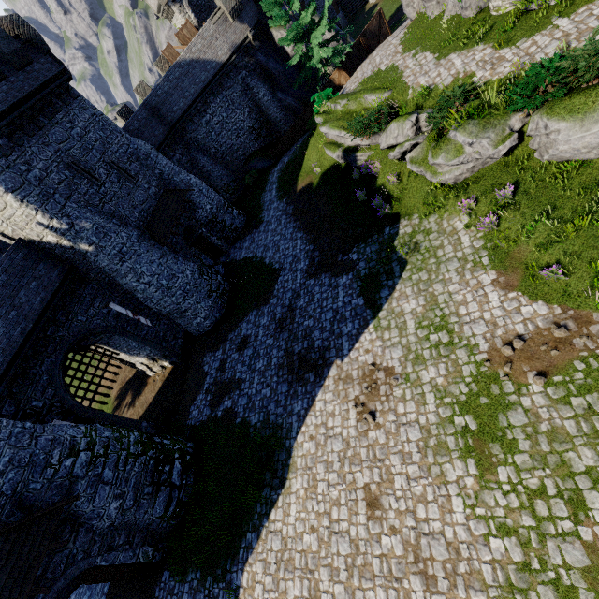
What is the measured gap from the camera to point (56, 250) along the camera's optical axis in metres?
16.8

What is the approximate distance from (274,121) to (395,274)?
78.0ft

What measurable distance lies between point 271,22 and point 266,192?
472 inches

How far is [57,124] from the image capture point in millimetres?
17062

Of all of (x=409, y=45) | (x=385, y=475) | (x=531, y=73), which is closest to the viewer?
(x=385, y=475)

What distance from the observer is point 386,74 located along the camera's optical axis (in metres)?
17.9

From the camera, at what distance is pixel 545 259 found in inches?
362

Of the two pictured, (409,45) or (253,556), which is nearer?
(253,556)

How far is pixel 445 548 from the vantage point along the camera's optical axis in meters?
7.54

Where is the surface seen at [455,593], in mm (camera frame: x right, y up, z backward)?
(3667, -6926, -7047)

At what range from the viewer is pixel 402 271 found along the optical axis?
12.6 m

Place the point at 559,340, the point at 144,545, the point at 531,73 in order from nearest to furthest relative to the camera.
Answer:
the point at 559,340, the point at 531,73, the point at 144,545

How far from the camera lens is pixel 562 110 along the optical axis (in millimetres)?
9117

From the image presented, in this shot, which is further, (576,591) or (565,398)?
(565,398)

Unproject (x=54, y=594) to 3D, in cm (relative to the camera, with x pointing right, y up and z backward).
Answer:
(-851, -1027, -1041)

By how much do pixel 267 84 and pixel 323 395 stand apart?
28576 millimetres

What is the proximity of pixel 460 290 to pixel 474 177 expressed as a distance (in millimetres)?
4944

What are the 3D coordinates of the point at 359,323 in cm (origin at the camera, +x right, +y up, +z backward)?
(254, -101, -1262)

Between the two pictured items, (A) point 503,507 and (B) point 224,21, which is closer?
(A) point 503,507

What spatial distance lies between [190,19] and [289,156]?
15.1m

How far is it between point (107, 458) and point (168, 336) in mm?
9914

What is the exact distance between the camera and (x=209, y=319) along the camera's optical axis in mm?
20578

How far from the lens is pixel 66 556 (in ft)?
36.3
